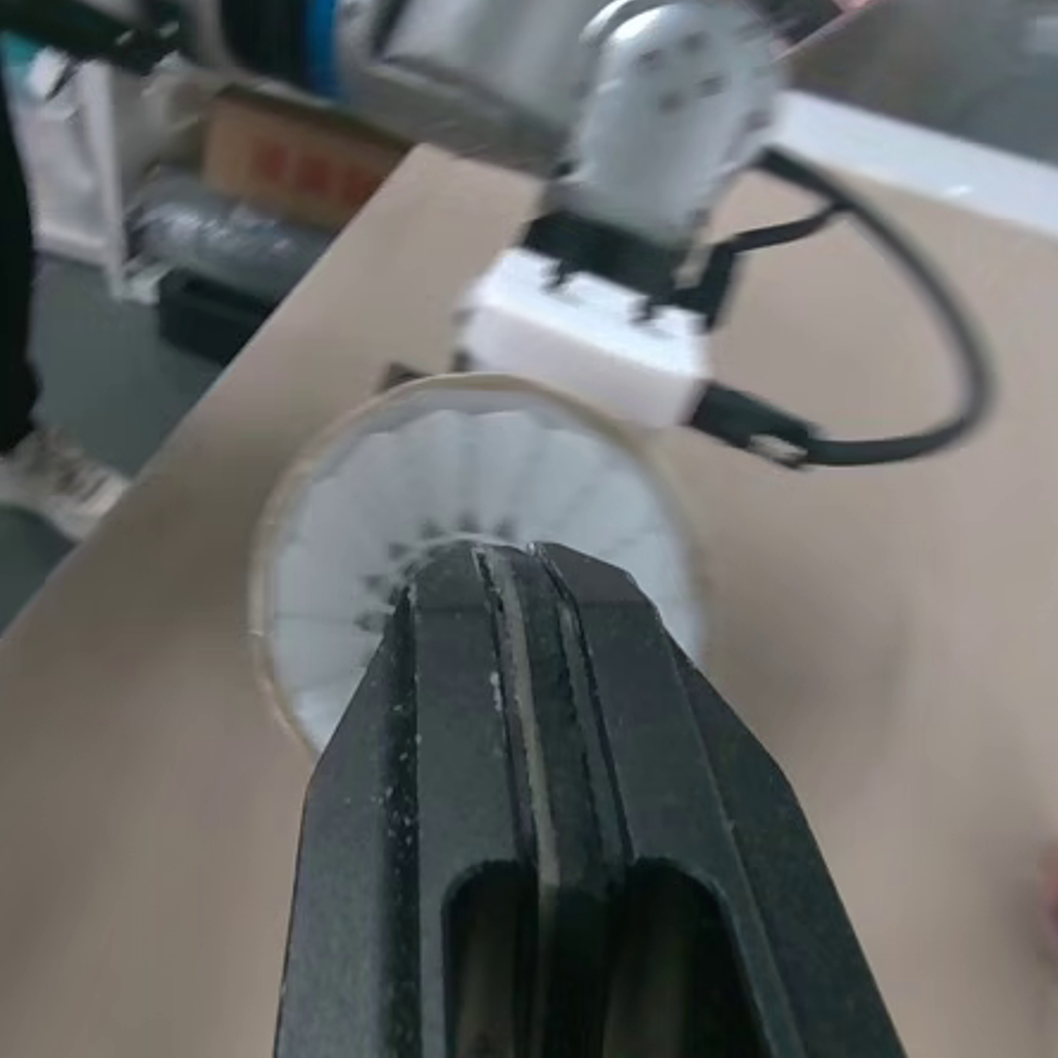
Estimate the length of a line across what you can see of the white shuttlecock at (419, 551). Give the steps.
True size ≈ 6.3 cm
Edge pixels: (252, 593), (671, 490)
Apparent size = √((671 − 252)² + (593 − 490)²) = 431 px
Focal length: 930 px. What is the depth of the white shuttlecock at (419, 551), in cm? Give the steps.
Depth = focal length × true size / apparent size = 930 × 6.3 / 431 = 13.6 cm
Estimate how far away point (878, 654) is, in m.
0.306
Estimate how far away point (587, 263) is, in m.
0.239
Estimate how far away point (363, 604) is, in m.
0.135
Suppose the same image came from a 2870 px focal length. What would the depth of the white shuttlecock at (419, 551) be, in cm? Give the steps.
Depth = focal length × true size / apparent size = 2870 × 6.3 / 431 = 42.0 cm
